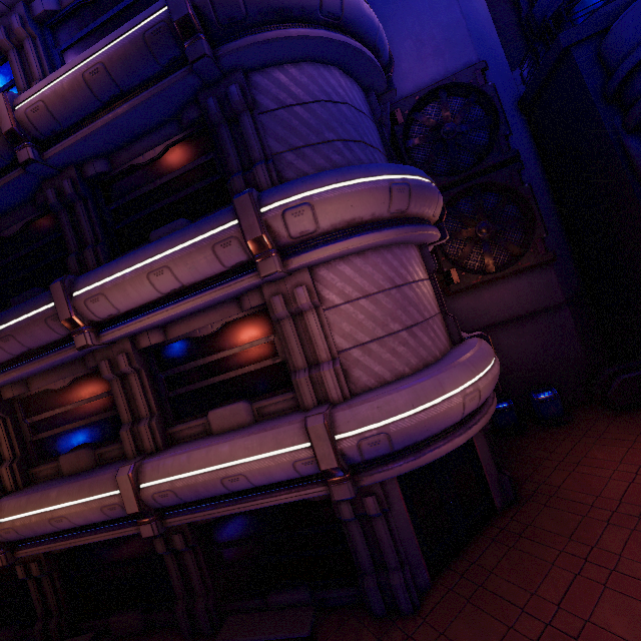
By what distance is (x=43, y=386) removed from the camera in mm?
9328

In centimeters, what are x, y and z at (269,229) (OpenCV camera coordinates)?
(-101, -180, 637)

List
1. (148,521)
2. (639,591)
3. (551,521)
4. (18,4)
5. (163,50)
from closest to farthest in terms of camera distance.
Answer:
(639,591) < (163,50) < (148,521) < (551,521) < (18,4)

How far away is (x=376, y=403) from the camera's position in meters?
6.30

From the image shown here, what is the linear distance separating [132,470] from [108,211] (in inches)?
259

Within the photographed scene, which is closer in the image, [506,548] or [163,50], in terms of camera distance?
[163,50]

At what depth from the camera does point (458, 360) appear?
7.18 meters

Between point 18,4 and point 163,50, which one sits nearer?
point 163,50

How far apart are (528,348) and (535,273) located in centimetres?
311

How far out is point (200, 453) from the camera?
23.2ft

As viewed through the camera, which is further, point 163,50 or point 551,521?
point 551,521

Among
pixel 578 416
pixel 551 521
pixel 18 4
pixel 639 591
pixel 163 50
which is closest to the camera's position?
pixel 639 591

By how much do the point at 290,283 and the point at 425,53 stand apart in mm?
13780

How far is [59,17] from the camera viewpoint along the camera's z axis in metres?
8.66

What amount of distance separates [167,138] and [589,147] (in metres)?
14.5

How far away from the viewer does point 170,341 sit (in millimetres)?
8297

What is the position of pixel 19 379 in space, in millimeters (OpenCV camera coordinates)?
(-8584, 1671, 9141)

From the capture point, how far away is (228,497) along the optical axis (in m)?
7.31

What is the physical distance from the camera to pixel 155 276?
22.9ft

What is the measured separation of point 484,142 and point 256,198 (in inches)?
454

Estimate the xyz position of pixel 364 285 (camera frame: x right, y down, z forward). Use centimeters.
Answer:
(99, -79, 730)

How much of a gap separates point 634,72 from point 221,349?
48.4 ft

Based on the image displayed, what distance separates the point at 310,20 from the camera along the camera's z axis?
7.12m
